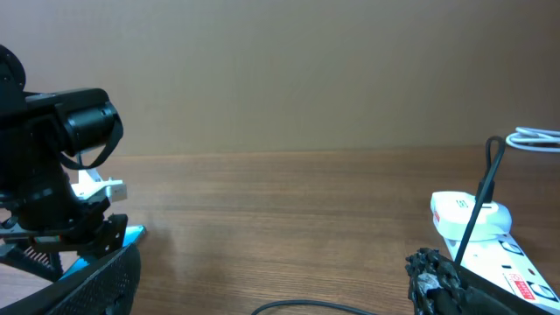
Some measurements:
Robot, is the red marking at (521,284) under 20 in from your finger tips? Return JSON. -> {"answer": true}
